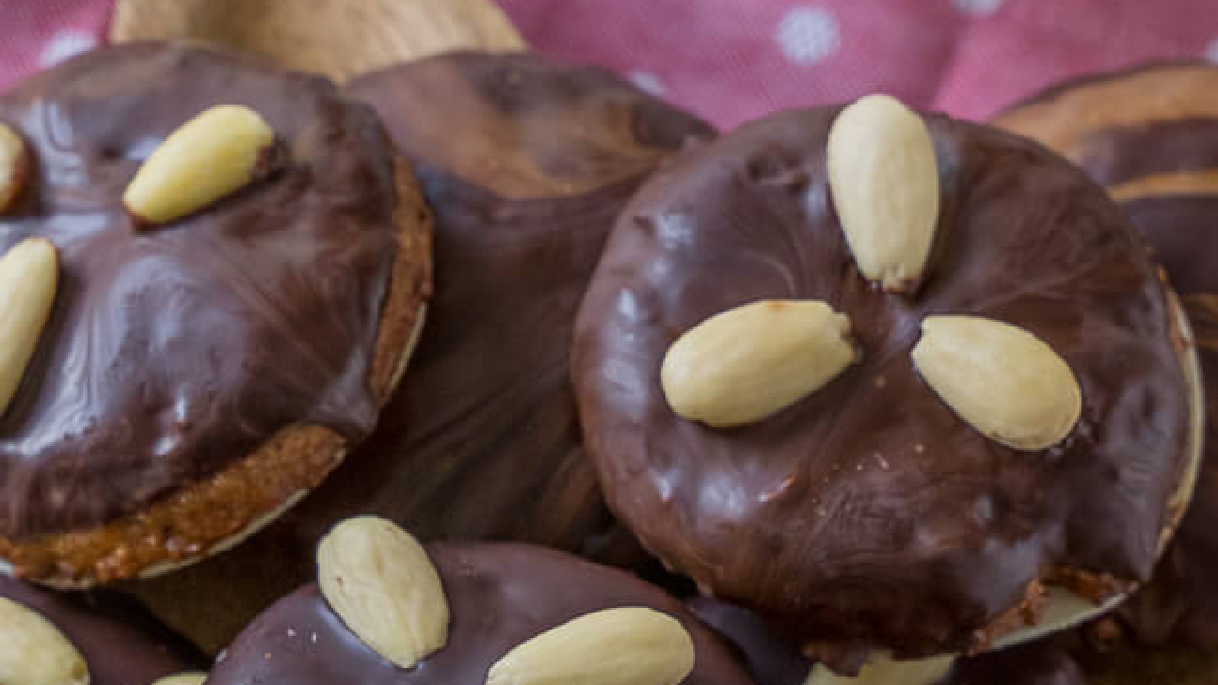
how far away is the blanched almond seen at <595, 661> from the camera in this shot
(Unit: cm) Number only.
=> 34.9
